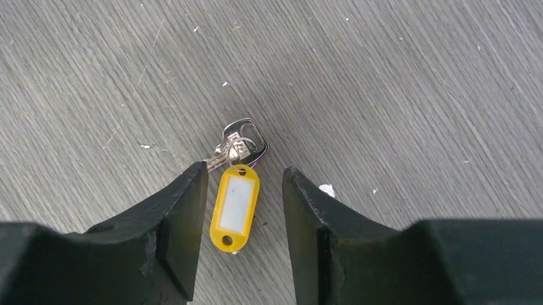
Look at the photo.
Query: Relative to the gripper, how far over to the left or right is the yellow tag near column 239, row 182 in cm?
Result: 0.2 left
Query: Give me the range from the camera to the yellow tag. Measure in cm.
Result: 15.8
